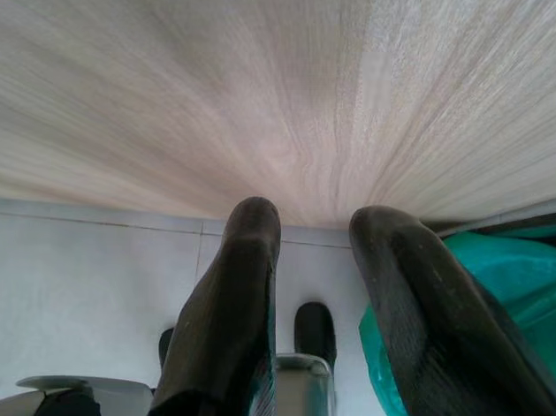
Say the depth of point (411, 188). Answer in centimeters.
28
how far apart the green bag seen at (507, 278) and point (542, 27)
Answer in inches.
14
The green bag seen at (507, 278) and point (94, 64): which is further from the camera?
green bag seen at (507, 278)
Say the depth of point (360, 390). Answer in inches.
24
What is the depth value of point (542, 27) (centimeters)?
9
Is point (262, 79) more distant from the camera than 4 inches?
yes
